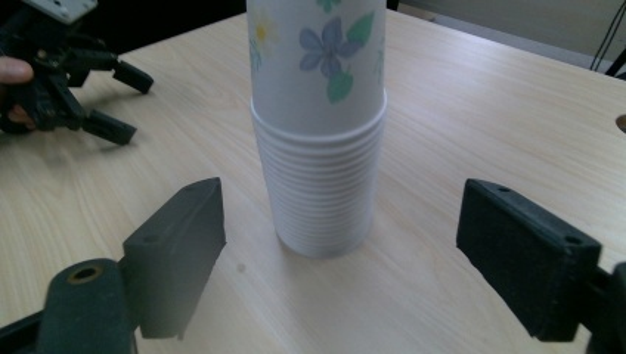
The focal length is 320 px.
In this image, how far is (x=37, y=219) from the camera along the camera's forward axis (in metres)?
0.262

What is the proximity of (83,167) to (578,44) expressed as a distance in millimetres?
1722

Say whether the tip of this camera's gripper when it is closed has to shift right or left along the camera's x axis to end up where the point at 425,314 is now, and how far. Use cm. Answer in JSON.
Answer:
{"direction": "right", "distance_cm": 6.0}

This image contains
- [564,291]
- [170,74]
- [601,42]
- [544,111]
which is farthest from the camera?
[601,42]

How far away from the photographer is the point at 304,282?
21.1cm

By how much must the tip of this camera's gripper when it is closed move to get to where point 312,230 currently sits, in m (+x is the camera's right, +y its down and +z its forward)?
(-0.009, 0.027, 0.087)

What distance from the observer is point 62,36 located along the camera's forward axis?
27.6cm

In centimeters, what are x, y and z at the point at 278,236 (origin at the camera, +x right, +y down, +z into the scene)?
(-2.5, 4.4, 23.7)

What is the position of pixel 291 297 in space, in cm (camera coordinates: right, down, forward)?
(-1.3, 7.7, 20.5)

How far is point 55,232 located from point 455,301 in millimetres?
299

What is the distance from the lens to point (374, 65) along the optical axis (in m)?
0.139

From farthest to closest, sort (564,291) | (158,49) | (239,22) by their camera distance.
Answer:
(239,22)
(158,49)
(564,291)

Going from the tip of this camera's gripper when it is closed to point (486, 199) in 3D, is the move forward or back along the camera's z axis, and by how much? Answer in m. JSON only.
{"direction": "back", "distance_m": 0.029}

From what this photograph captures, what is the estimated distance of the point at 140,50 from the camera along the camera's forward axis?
0.480 meters

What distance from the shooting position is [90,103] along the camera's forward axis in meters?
0.381

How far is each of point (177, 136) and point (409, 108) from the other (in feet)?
0.804

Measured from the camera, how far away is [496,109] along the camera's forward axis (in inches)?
13.21

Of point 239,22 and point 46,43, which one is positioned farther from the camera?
point 239,22

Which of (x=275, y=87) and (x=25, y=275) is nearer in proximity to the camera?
(x=275, y=87)

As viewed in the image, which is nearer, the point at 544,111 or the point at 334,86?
the point at 334,86

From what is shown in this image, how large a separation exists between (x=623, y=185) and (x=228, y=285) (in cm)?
31.7

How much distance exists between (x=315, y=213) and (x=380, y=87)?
0.255ft

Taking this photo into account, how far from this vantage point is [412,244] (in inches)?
8.99

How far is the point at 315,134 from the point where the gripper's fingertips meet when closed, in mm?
43

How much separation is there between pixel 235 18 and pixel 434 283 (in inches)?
20.82

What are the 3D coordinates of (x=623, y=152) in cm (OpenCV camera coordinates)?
(27.5, -2.1, 28.2)

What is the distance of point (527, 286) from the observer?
0.071m
